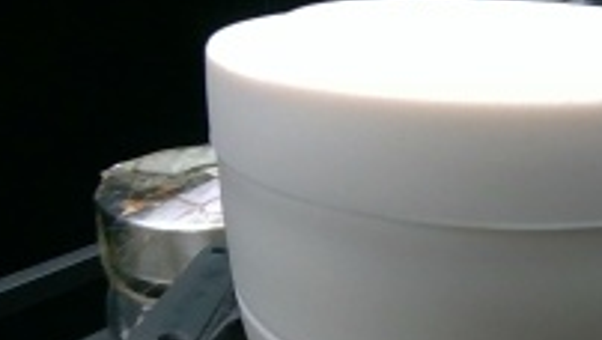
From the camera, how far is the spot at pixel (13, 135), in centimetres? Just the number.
118.8
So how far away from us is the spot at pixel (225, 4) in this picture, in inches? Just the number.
57.4
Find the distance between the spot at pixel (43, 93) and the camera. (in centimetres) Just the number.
121.6
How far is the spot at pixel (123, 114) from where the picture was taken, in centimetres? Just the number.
133.3
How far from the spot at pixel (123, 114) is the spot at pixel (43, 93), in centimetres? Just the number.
15.9
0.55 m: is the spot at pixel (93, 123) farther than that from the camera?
yes
